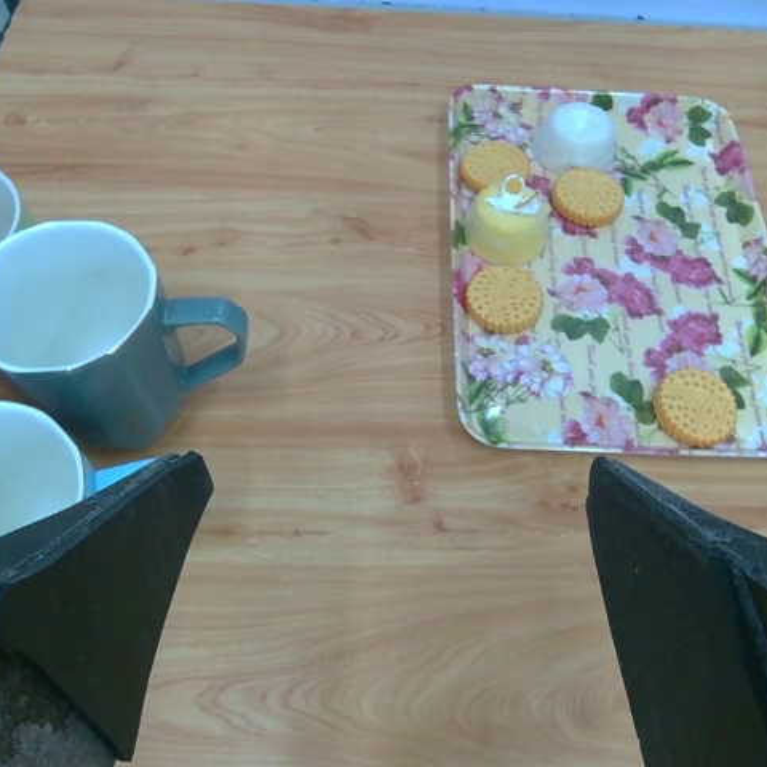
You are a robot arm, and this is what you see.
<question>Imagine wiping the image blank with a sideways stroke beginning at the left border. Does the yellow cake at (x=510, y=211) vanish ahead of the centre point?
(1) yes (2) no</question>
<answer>(2) no</answer>
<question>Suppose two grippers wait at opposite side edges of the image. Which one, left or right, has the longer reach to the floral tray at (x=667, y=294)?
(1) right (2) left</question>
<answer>(2) left</answer>
